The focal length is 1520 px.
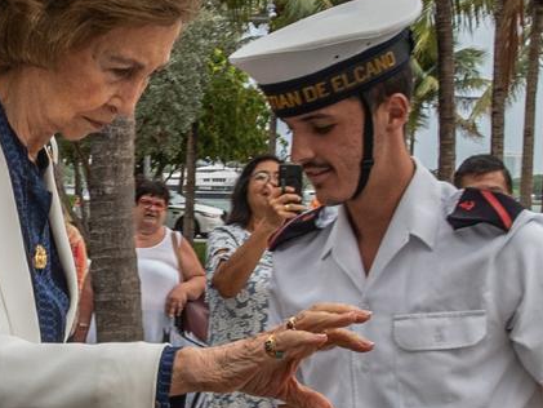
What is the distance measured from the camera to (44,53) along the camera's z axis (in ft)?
6.93

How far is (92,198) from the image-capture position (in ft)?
24.9

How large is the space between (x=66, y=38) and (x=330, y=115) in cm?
87

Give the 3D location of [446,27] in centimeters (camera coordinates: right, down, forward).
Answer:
(239, -241, 2077)

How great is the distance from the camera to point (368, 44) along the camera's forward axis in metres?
2.87

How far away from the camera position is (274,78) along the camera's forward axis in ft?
9.40

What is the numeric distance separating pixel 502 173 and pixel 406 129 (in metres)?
4.95

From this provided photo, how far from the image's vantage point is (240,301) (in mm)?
6572

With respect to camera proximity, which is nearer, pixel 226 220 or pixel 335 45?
pixel 335 45

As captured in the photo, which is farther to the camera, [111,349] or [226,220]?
[226,220]

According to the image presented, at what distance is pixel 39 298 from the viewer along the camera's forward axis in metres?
2.13

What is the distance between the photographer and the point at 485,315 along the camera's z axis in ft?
9.01

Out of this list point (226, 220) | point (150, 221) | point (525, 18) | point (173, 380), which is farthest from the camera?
point (525, 18)

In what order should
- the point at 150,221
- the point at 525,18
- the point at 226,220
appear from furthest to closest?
1. the point at 525,18
2. the point at 150,221
3. the point at 226,220

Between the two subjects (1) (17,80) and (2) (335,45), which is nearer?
(1) (17,80)

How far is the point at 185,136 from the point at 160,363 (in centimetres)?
5034

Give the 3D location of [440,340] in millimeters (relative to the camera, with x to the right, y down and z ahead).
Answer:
(306, 247, 2747)

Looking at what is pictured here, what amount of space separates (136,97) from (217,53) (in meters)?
49.3

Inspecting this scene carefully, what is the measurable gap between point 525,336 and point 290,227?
63cm

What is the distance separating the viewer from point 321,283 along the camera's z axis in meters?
2.99

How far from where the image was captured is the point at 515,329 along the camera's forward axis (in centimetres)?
273

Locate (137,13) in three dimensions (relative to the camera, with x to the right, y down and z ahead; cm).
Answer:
(-18, -26, 210)

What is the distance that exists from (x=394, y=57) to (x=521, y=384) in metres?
0.67
